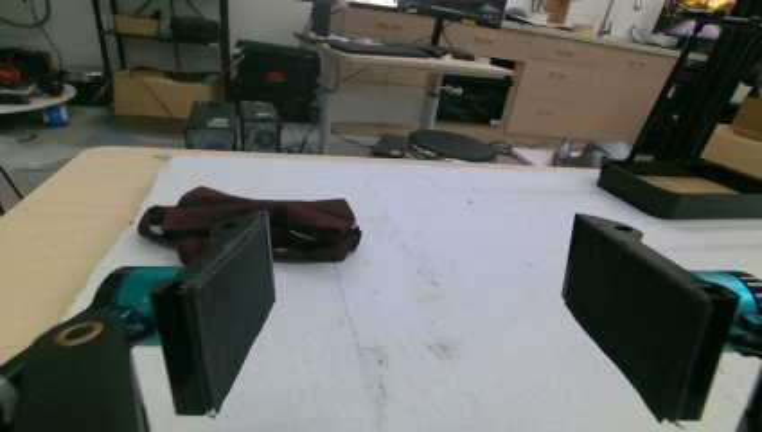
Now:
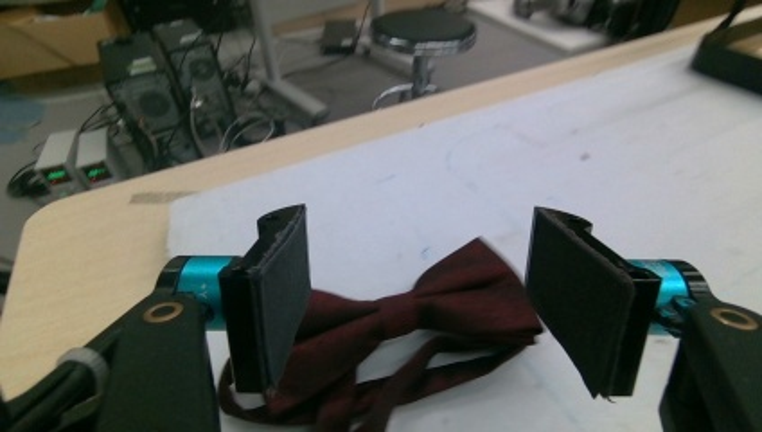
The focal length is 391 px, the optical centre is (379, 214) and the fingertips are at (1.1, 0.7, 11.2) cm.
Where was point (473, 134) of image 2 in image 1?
[399, 174]
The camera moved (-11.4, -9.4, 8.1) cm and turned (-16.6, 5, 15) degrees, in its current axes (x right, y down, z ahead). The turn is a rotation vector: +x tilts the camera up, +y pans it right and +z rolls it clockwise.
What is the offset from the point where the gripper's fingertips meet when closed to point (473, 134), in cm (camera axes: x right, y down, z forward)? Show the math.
Match in image 1: (399, 174)
Lens distortion: small
With the camera's turn undone = (399, 174) rotated by (16.6, -5, -15) degrees = (338, 54)
Shift in x = 338 - 473 = -135 px
Pixels from centre = 338 - 379 = -41 px
Depth = (focal length * move right - pixels from centre * move ahead) / shift = (391 * (-11.4) - (-41) * 8.1) / (-135) = (-4457.4 - (-332.1)) / (-135) = -4125.3 / (-135) = 30.6 cm
Right of the camera = (x - centre x) * depth / focal length = (473 - 379) * 30.6 / 391 = 7.4 cm
Down from the camera = (y - centre y) * depth / focal length = (134 - 214) * 30.6 / 391 = -6.3 cm
From the fingertips = (right, down, depth) - fingertips = (7.4, -6.3, 30.6) - (1.1, 0.7, 11.2) = (6.3, -7.0, 19.4) cm
Would the fingertips close on that exact spot? no
